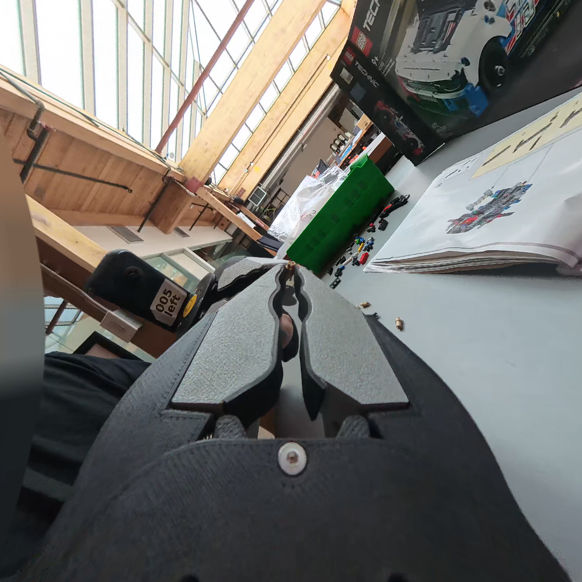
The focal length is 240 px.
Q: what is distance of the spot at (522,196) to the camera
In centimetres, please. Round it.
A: 20
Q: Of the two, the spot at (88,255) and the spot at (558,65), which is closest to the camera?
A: spot at (558,65)
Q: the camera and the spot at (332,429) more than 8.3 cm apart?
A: Yes.
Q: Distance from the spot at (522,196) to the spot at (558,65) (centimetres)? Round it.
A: 17
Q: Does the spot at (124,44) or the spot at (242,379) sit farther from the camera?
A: spot at (124,44)
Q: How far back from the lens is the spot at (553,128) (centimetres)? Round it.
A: 22
